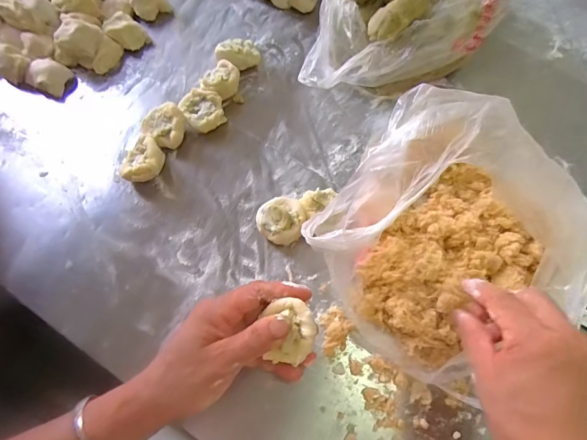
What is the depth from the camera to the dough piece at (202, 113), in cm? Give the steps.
Edges: (191, 89), (215, 129)
Actual size parallel to the image plane ≈ 5.5 cm
Apparent size = √((215 - 191)² + (129 - 89)²) = 47 px
Focal length ≈ 370 px
Distance from the camera = focal length · actual size / apparent size = 370 · 5.5 / 47 = 43.3 cm
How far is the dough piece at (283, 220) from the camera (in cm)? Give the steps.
Edges: (255, 220), (305, 220)
Actual size parallel to the image plane ≈ 5.4 cm
Apparent size = 305 - 255 = 50 px
Distance from the camera = focal length · actual size / apparent size = 370 · 5.4 / 50 = 40.0 cm
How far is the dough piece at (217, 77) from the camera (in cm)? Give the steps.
Edges: (205, 73), (237, 91)
Actual size parallel to the image plane ≈ 4.5 cm
Apparent size = √((237 - 205)² + (91 - 73)²) = 37 px
Distance from the camera = focal length · actual size / apparent size = 370 · 4.5 / 37 = 45.0 cm
